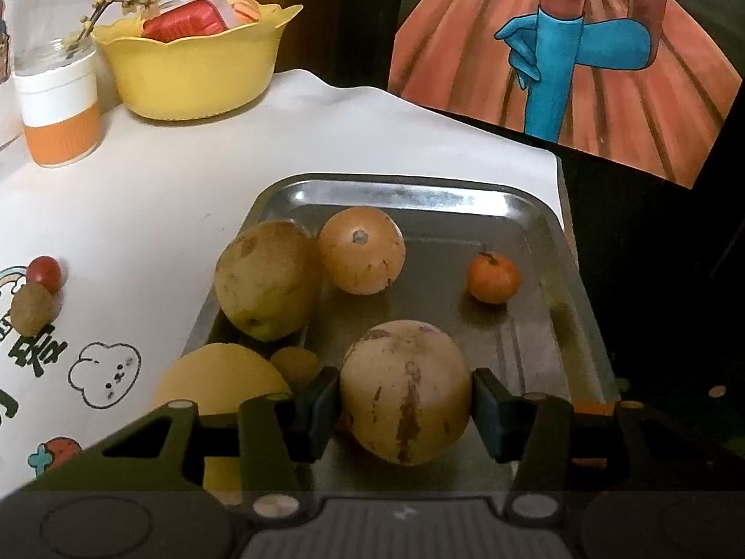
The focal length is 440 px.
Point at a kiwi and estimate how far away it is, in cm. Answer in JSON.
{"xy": [31, 309], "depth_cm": 17.1}
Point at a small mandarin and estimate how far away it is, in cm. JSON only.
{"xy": [493, 278], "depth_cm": 23.2}
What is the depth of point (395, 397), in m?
0.133
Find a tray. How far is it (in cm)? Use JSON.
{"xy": [545, 215], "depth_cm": 29.2}
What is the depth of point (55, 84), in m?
0.249
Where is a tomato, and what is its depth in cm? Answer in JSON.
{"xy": [45, 272], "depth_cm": 19.0}
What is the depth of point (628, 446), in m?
0.074
